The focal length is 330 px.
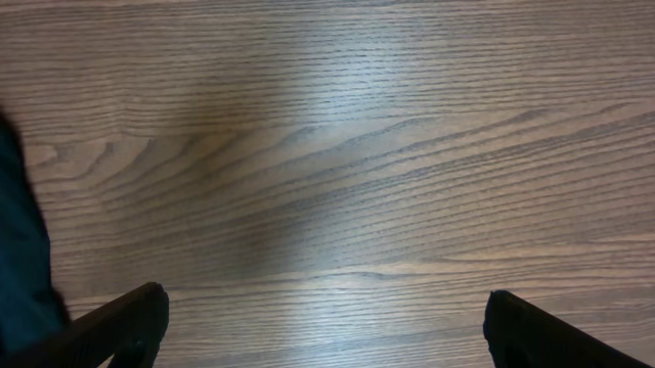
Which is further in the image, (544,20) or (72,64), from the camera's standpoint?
(544,20)

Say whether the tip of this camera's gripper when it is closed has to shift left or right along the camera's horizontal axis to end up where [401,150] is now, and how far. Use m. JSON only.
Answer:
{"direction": "right", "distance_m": 0.058}

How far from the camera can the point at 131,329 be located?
7.9cm

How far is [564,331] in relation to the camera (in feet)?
0.222

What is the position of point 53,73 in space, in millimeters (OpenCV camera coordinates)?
(-191, -78, 228)

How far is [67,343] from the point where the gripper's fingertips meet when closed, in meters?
0.059

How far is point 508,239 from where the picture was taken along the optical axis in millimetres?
289

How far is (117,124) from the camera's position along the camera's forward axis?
0.239 m

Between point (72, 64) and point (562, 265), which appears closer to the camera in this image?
point (72, 64)

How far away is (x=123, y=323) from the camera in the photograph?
75mm

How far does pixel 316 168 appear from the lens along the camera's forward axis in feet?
0.851

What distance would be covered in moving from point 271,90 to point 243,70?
0.024 m

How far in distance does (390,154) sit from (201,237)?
16.4 cm

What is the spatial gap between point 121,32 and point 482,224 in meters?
0.313

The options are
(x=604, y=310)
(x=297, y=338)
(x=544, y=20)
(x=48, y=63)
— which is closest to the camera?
(x=48, y=63)

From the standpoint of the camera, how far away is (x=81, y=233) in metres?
0.254

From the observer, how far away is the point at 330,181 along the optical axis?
0.263 m

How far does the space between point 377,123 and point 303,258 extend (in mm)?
124

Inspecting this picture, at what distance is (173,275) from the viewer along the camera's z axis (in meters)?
0.269

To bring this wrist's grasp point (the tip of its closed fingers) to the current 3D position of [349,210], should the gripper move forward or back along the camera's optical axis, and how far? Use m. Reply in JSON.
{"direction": "forward", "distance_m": 0.175}

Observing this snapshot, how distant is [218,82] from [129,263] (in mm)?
160

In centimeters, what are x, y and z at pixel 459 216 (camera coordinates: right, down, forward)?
(10.9, 2.6, 28.0)

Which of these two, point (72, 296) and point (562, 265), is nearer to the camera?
point (72, 296)

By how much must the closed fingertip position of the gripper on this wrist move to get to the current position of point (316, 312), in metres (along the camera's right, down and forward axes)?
(-0.010, 0.077, 0.193)

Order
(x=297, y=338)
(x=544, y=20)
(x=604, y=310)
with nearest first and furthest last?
1. (x=544, y=20)
2. (x=297, y=338)
3. (x=604, y=310)

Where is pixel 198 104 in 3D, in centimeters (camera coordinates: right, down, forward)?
(-9.5, -5.8, 24.1)

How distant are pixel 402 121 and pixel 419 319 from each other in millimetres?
178
